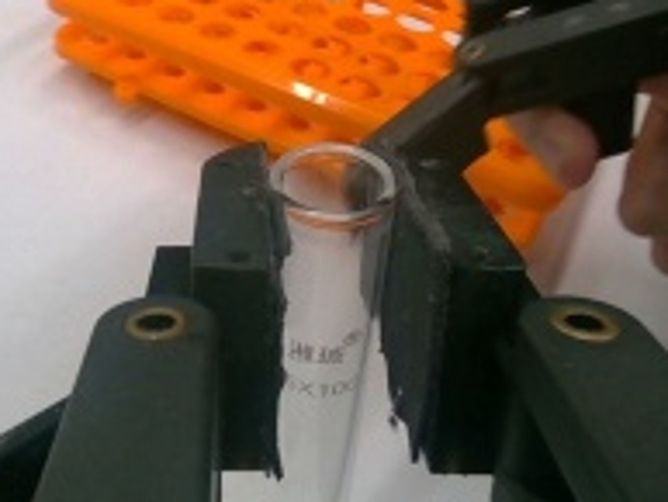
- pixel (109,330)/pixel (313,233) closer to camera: Pixel (109,330).
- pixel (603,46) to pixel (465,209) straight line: 10.3 cm.
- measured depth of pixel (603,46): 17.7 cm.
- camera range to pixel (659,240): 22.5 cm.
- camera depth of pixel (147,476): 5.6 cm.
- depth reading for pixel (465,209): 9.4 cm.
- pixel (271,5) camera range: 34.0 cm.
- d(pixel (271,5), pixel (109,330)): 29.5 cm.
